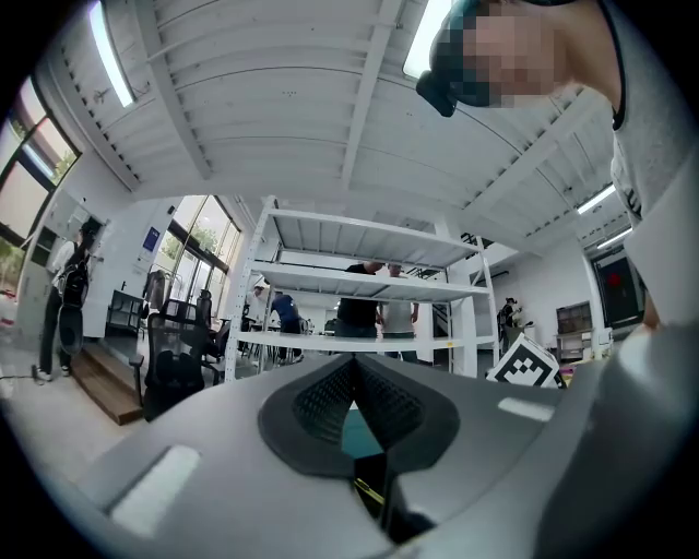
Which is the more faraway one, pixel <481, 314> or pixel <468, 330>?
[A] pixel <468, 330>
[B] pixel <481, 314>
[B]

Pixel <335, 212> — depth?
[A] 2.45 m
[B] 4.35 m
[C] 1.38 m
[B]

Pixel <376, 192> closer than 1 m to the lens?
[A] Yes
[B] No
[B]

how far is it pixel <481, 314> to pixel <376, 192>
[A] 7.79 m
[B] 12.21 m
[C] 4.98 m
[C]

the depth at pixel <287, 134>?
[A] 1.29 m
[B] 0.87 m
[A]

